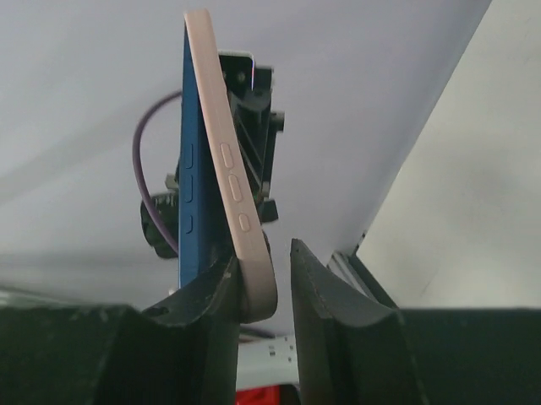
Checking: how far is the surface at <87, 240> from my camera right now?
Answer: Somewhere near 67.2 centimetres.
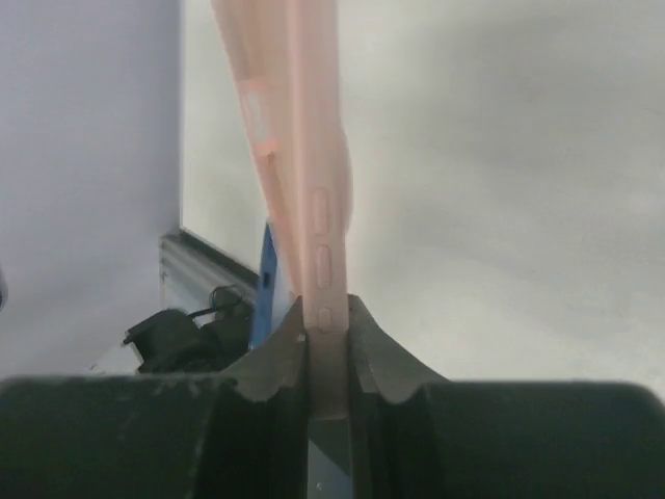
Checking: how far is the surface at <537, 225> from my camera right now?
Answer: Somewhere near 26.9 centimetres.
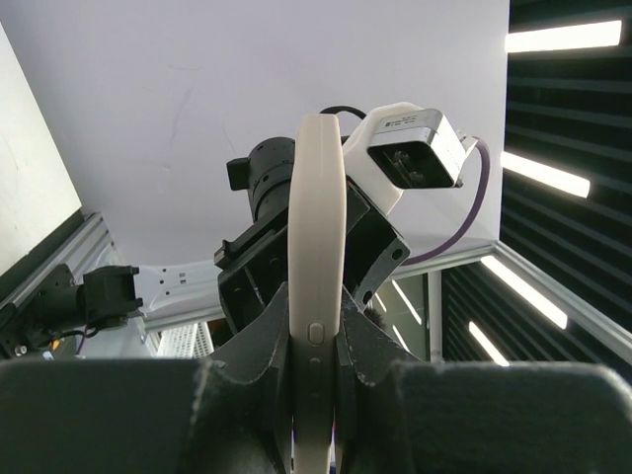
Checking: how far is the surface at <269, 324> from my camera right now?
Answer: Somewhere near 9.8 centimetres.
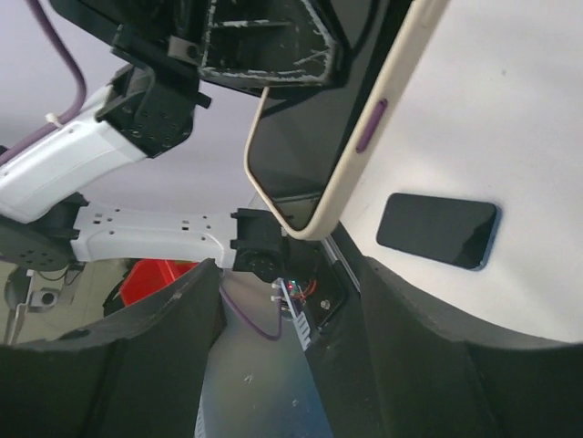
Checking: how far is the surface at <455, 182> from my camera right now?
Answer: Somewhere near 39.9 centimetres.
